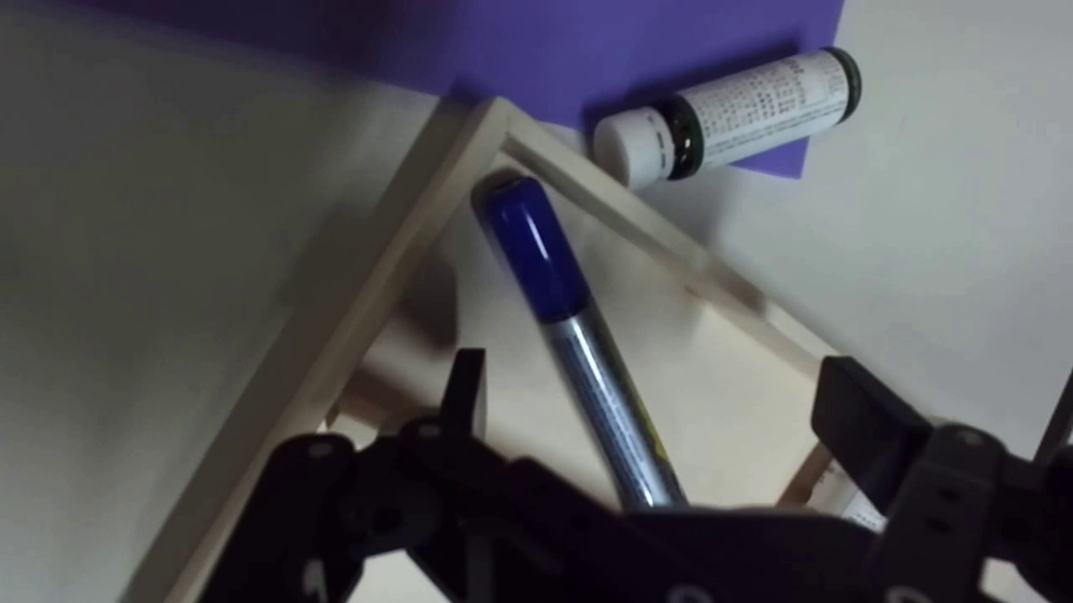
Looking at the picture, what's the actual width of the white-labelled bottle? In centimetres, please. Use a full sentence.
The breadth of the white-labelled bottle is about 2.3cm.

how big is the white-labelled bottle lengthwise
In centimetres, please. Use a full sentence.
The real-world length of the white-labelled bottle comes to approximately 8.1cm.

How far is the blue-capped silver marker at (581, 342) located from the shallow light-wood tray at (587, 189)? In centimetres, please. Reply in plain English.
Straight-line distance, the blue-capped silver marker to the shallow light-wood tray: 4.4cm.

